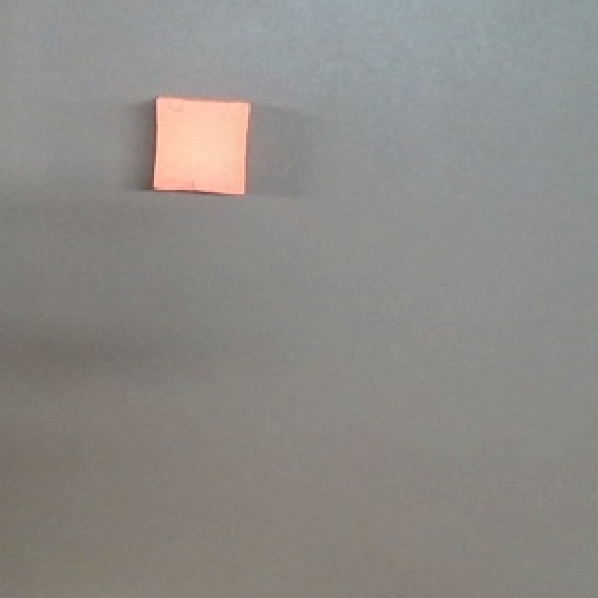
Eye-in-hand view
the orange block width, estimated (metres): 0.06
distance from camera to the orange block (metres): 0.54
